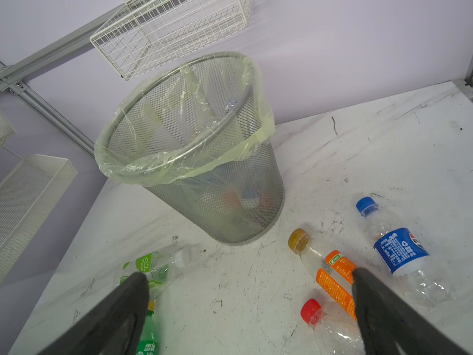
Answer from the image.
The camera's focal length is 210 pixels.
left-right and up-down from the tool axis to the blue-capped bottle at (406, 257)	right: 22.0 centimetres, then down: 15.7 centimetres
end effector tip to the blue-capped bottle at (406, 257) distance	30.4 centimetres
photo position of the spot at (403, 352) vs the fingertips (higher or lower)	lower
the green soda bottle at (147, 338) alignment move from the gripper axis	left: 17.0 centimetres, then down: 34.0 centimetres
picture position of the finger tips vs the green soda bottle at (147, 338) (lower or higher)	higher
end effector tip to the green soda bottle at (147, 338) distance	40.5 centimetres
